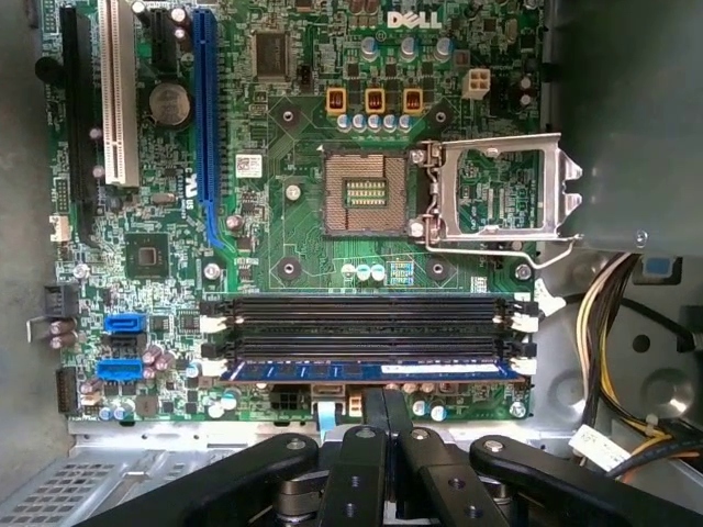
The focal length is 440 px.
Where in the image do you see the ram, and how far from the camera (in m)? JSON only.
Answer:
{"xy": [374, 372], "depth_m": 0.198}

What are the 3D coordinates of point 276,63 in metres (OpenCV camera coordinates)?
(-0.037, -0.100, 0.209)

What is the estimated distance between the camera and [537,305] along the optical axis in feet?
0.664

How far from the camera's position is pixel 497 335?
0.217 m

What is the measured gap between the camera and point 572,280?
228mm

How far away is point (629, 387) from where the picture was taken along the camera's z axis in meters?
0.236

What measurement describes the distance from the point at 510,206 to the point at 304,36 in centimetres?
13.0

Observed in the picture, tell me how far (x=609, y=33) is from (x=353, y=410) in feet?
0.648

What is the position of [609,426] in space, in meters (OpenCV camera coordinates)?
(0.137, 0.084, 0.229)

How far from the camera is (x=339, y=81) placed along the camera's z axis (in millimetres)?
210

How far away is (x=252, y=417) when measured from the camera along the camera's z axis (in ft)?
0.739

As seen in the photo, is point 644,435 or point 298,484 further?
point 644,435

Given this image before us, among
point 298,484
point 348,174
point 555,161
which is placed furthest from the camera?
point 348,174

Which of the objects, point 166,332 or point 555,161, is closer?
point 555,161

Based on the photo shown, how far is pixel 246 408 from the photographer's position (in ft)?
0.737

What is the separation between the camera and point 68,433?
231mm

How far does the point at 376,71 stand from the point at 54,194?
17.1 centimetres

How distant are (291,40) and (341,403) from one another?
7.01 inches
